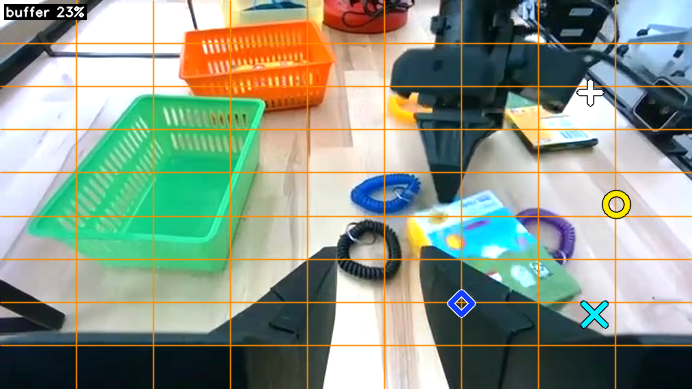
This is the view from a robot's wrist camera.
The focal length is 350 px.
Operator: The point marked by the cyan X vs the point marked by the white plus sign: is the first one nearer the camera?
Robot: yes
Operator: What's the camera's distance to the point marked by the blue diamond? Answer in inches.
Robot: 3.1 in
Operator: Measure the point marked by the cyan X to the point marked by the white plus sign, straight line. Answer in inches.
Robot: 12.7 in
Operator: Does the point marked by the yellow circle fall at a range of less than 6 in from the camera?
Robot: no
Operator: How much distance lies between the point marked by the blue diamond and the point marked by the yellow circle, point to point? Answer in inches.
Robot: 12.4 in
